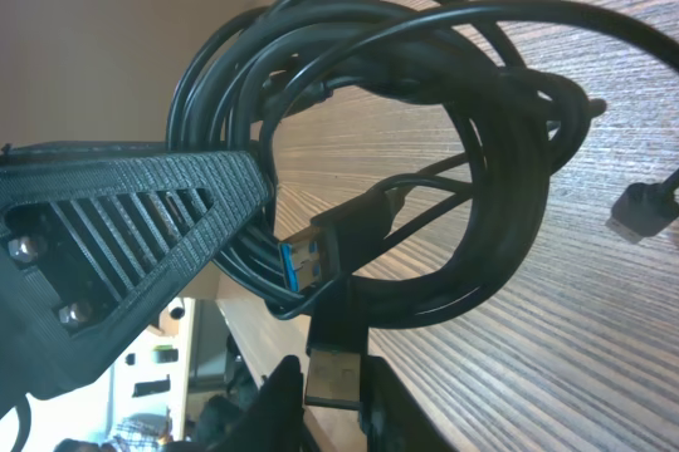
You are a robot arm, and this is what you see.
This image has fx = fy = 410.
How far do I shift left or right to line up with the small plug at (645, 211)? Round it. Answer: 11 cm to the right
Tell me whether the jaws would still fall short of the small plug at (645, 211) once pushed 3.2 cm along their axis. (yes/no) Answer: yes
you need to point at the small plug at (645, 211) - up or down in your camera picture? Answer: up
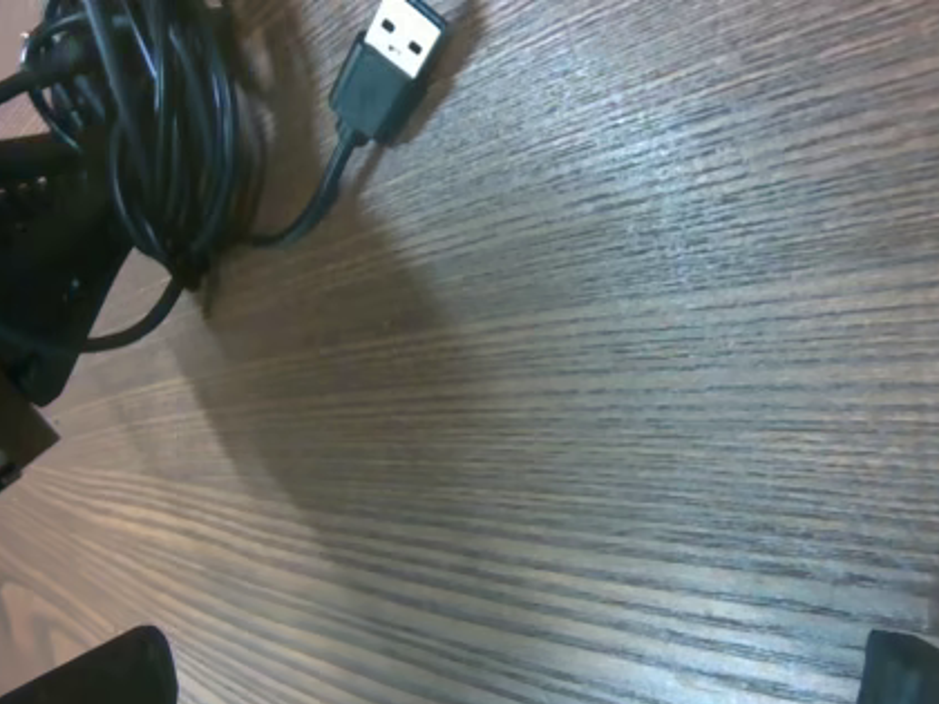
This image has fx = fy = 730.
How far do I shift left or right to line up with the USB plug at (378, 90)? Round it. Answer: 3 cm to the left
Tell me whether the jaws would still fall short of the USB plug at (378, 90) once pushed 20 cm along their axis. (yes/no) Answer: no
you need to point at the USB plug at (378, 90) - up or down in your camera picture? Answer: up
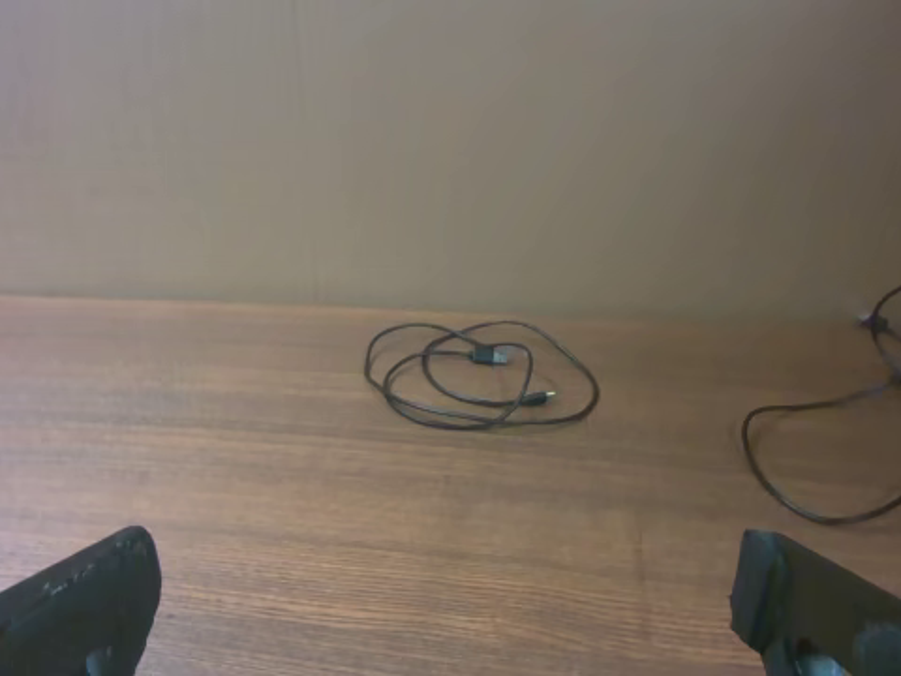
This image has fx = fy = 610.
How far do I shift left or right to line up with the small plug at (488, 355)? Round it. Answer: 3 cm to the right
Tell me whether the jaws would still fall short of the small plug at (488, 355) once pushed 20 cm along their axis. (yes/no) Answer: yes
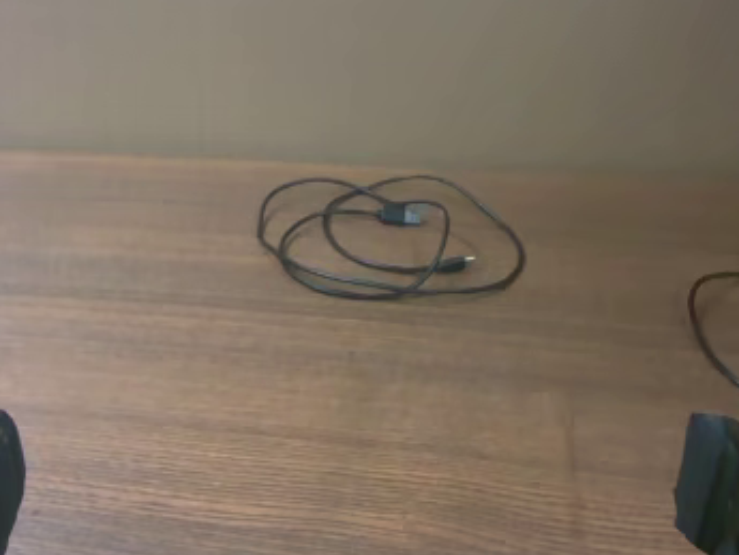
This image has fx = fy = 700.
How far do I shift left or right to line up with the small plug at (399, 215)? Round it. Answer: 3 cm to the right
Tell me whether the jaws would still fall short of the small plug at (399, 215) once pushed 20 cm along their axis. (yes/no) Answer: yes
